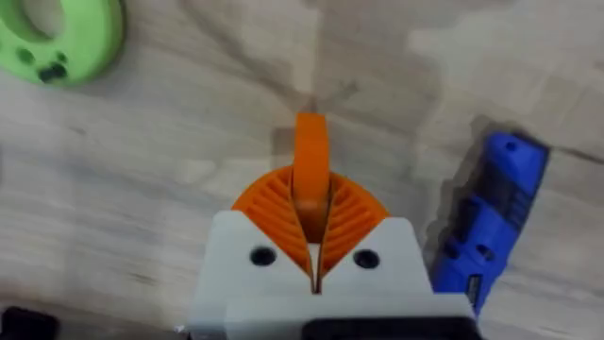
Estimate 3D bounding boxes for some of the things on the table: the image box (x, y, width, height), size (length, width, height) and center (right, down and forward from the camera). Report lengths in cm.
- blue plastic tool: [431, 132, 117, 183], [15.3, 4.7, 4.1], [15.1, 4.2, 28.9] cm

